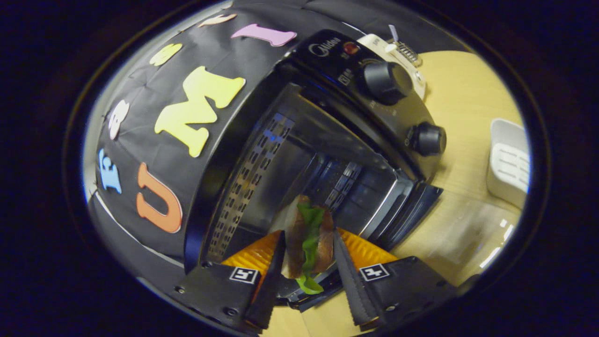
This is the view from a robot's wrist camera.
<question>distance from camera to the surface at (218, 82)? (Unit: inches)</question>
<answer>around 15.4 inches</answer>
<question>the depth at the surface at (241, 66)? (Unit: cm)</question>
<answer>around 38.8 centimeters</answer>
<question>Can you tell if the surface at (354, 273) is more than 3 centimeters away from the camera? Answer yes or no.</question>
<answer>yes</answer>
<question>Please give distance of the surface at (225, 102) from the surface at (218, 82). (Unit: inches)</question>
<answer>around 4.4 inches</answer>
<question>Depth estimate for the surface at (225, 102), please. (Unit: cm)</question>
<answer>around 42.0 centimeters</answer>
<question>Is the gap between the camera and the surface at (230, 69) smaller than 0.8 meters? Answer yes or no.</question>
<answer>yes</answer>
